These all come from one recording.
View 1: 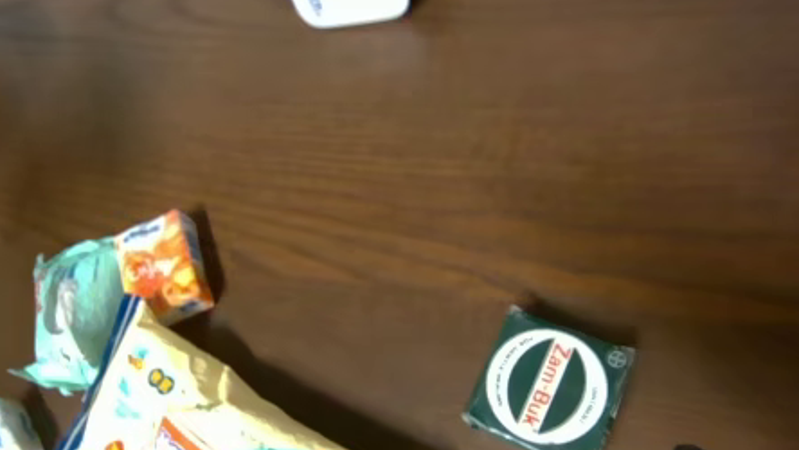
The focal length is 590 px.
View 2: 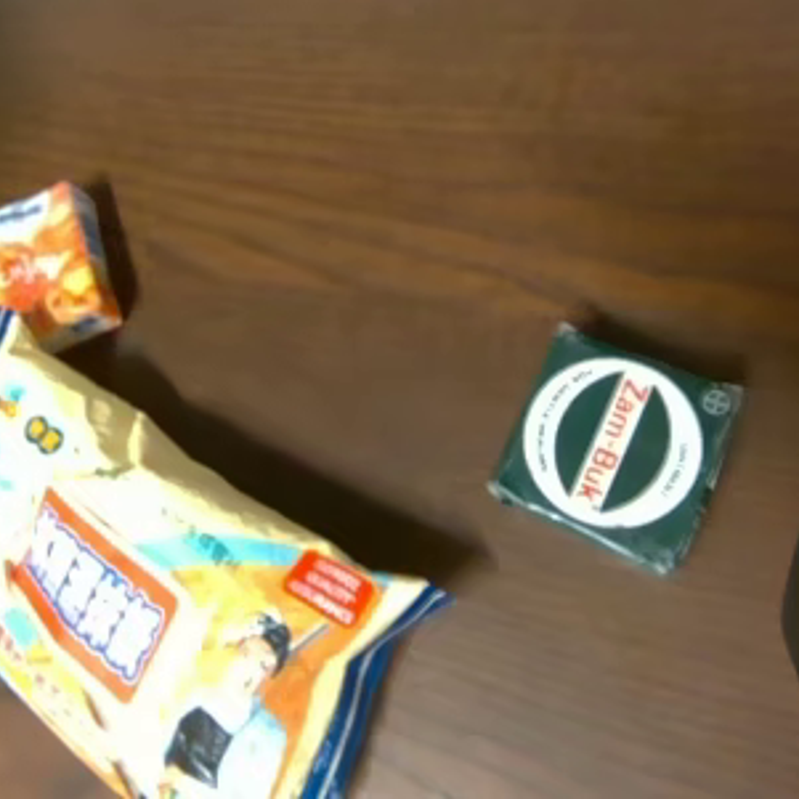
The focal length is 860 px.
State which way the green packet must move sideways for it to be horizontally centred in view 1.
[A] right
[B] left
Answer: B
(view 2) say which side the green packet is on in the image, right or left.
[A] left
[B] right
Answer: B
